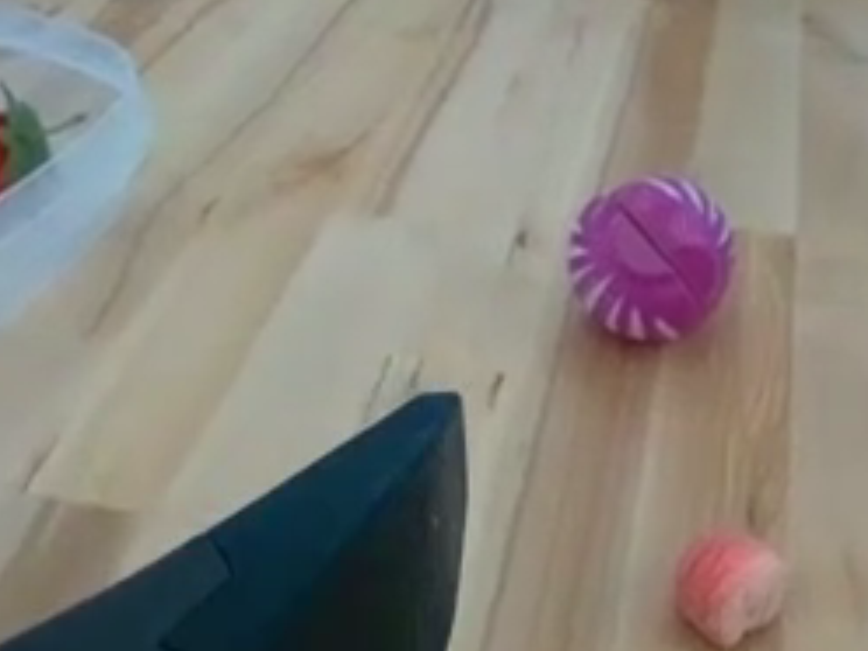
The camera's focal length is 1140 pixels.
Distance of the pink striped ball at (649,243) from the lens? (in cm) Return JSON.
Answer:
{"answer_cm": 36.5}
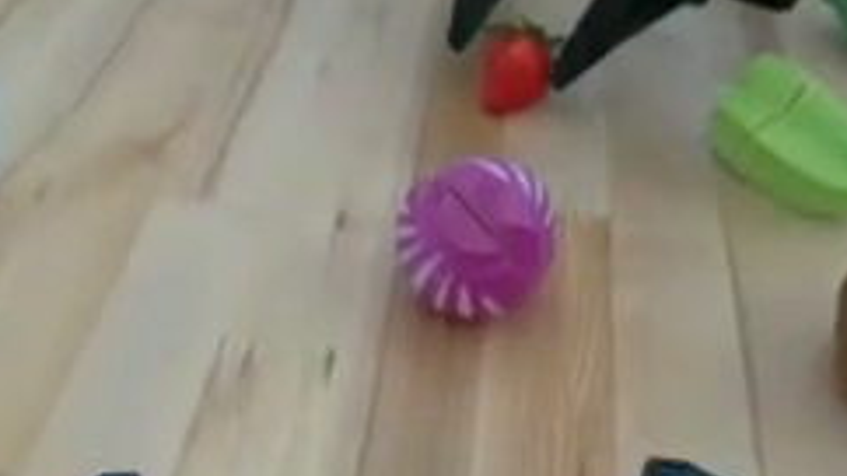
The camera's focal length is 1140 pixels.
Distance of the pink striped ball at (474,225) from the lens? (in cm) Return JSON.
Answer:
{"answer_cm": 37.3}
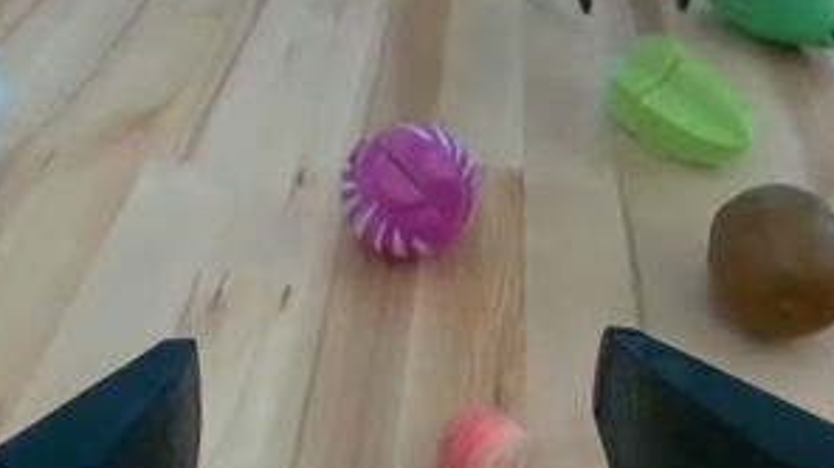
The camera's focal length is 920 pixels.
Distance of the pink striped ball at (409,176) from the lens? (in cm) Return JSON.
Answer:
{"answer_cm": 35.9}
